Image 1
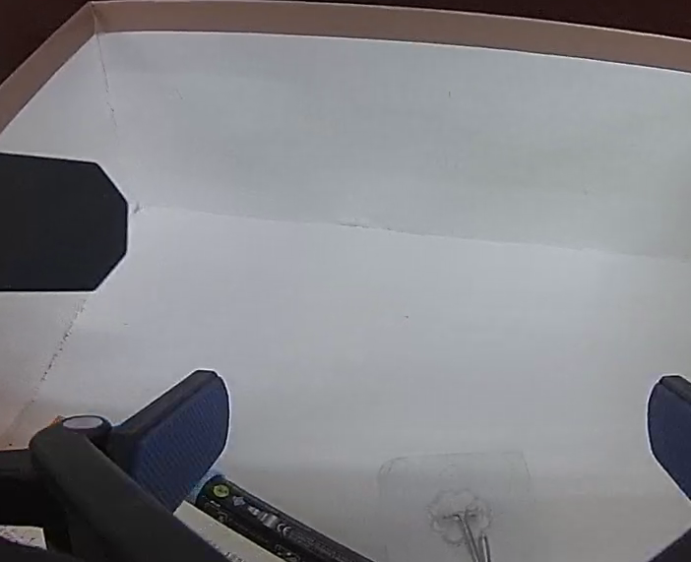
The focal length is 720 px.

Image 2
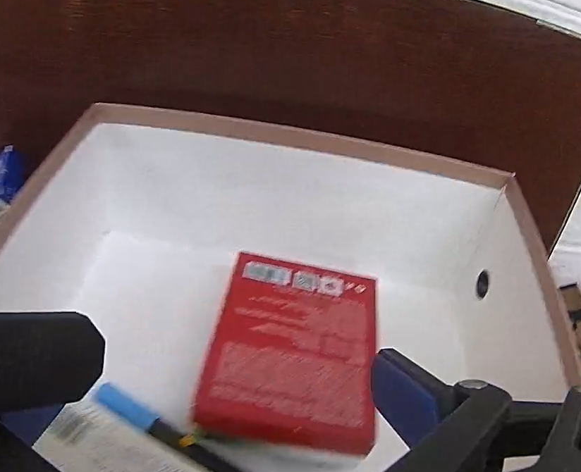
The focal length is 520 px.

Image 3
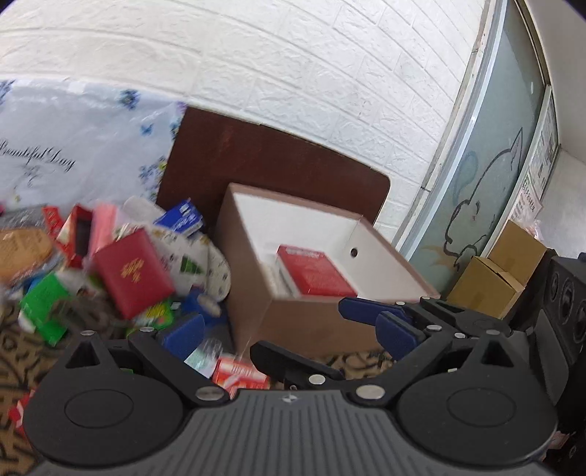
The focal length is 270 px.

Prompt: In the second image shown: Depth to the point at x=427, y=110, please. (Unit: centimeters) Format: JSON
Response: {"answer_cm": 36.4}

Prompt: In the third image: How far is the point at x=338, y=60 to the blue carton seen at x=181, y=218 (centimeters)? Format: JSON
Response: {"answer_cm": 42.2}

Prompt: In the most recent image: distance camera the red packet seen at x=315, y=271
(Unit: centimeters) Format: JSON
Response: {"answer_cm": 45.9}

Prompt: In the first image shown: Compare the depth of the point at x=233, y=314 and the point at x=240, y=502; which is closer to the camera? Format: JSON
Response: {"answer": "point at x=240, y=502"}

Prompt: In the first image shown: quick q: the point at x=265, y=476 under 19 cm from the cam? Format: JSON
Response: {"answer": false}

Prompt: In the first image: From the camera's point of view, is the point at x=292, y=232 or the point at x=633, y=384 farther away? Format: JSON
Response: {"answer": "point at x=292, y=232"}

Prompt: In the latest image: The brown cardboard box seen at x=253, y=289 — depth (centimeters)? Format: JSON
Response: {"answer_cm": 28.4}

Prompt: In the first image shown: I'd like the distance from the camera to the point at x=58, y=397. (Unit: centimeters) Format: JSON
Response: {"answer_cm": 30.1}

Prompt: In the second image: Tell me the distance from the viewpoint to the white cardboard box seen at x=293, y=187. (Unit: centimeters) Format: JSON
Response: {"answer_cm": 37.5}

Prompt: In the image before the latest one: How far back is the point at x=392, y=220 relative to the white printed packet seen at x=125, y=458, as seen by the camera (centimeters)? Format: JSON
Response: {"answer_cm": 12.5}

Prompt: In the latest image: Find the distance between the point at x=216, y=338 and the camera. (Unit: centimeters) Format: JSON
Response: {"answer_cm": 29.2}

